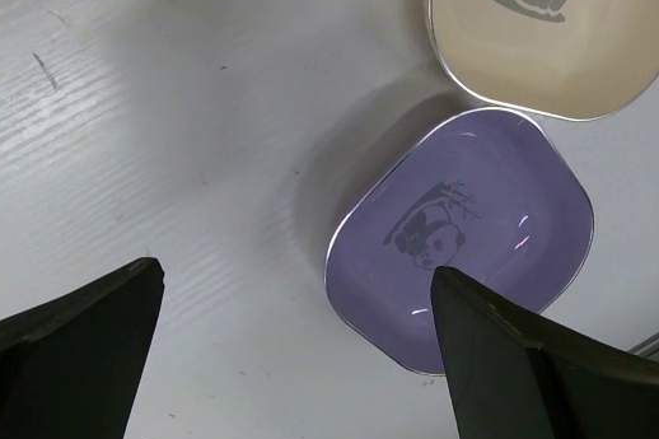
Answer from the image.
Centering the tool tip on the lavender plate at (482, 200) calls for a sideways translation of 10.7 cm to the right.
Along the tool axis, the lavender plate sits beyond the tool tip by 11.8 cm.
